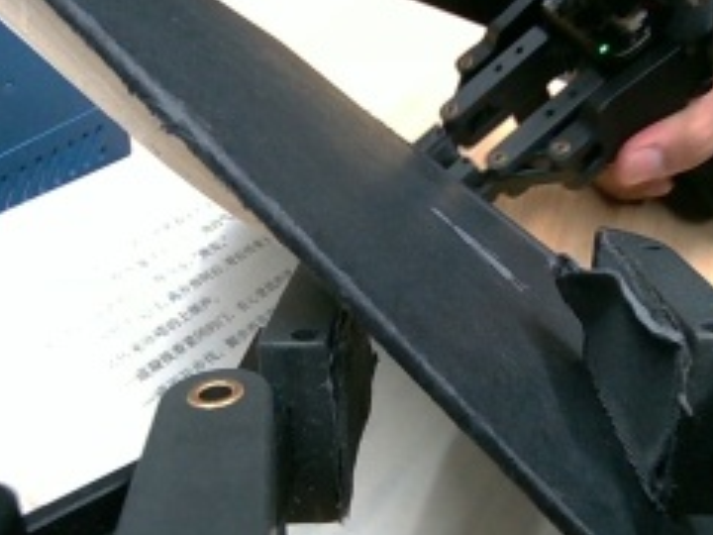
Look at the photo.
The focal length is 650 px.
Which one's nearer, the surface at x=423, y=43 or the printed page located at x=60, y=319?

The printed page located at x=60, y=319.

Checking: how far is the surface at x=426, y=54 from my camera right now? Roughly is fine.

39 centimeters.

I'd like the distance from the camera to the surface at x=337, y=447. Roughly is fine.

8 centimeters.

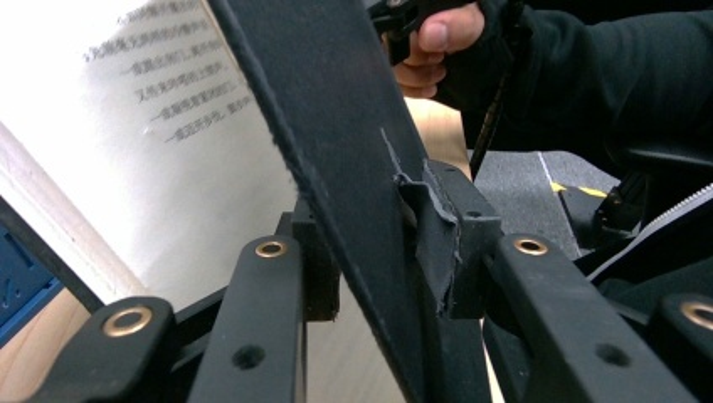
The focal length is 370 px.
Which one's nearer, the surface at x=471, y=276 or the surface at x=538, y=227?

The surface at x=471, y=276.

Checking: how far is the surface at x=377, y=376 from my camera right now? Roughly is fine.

18 centimeters.

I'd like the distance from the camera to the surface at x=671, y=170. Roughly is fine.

34 centimeters.

